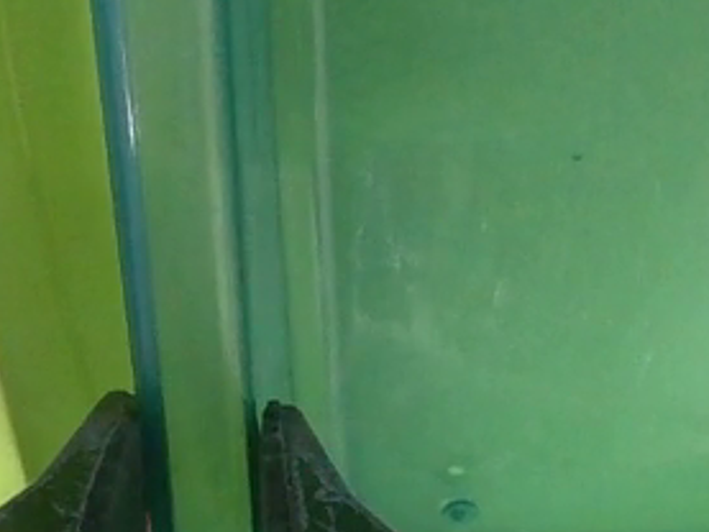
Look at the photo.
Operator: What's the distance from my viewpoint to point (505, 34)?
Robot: about 21.1 cm
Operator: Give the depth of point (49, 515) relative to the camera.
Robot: about 9.7 cm
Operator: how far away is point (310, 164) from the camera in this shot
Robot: about 21.4 cm
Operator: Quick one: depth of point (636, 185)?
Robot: about 22.9 cm
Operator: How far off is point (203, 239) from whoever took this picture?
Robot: about 12.5 cm
